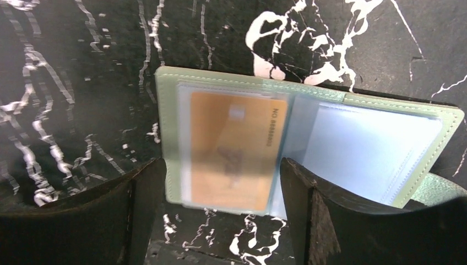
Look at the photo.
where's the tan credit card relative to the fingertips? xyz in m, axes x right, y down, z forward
(0.010, -0.026, -0.006)
